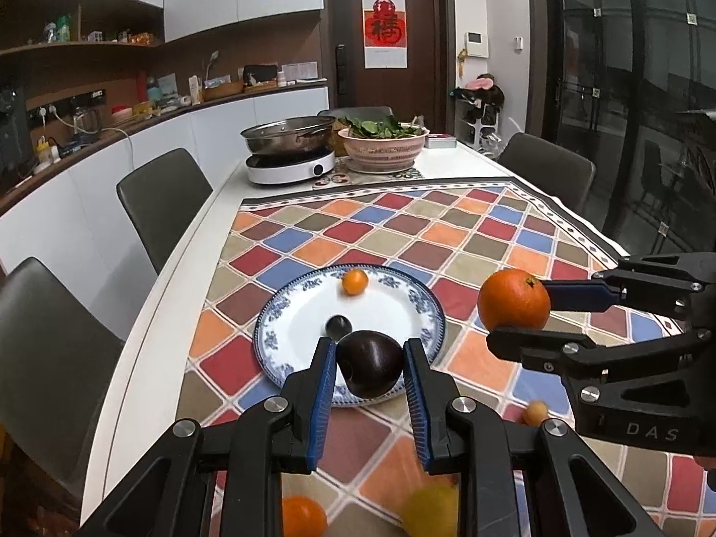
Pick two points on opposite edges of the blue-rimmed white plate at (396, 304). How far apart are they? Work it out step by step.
Actual size ≈ 22.0 cm
Edge pixels: (254, 333), (440, 306)
Size in the image = √((440 − 254)² + (333 − 306)²) = 188 px
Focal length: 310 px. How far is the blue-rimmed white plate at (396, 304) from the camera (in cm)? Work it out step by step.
Distance = focal length × actual size / size in the image = 310 × 22.0 / 188 = 36.3 cm
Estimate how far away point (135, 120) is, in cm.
115.2
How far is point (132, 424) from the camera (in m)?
0.232
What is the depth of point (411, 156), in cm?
76.0
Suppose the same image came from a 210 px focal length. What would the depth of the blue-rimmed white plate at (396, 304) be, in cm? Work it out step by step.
Distance = focal length × actual size / size in the image = 210 × 22.0 / 188 = 24.6 cm
